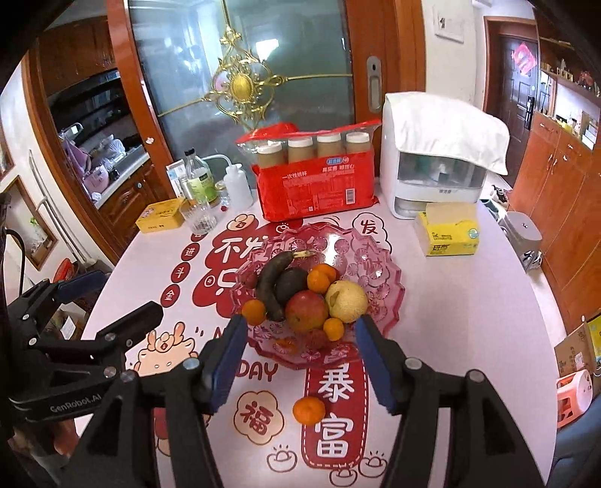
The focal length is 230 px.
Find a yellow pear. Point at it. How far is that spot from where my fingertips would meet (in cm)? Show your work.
Where the fingertips would meet: at (303, 321), depth ≈ 12.9 cm
Yellow pear: at (347, 300), depth ≈ 32.6 cm
Forward = object depth - fingertip depth = 32.6 - 12.9 = 19.7 cm
Right of the fingertips ≈ 6.6 cm
Down from the fingertips ≈ 2.5 cm
Straight-line distance = √(forward² + right² + down²) = √(19.7² + 6.6² + 2.5²) = 20.9 cm
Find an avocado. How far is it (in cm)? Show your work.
Location: (291, 283)
Opposite edges: (275, 296), (306, 271)
Span in the image = √((306 - 275)² + (296 - 271)²) = 40 px
Physical span ≈ 6.7 cm
Depth = focal length × physical span / span in the image = 230 × 6.7 / 40 = 38.5 cm
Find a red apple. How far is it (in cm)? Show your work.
Location: (306, 310)
Opposite edges: (285, 320), (327, 304)
Span in the image = √((327 - 285)² + (320 - 304)²) = 45 px
Physical span ≈ 6.8 cm
Depth = focal length × physical span / span in the image = 230 × 6.8 / 45 = 34.8 cm
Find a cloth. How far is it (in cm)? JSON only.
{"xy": [439, 150], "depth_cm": 33.8}
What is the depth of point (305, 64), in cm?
42.6
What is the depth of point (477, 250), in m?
0.423
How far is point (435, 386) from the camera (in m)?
0.062
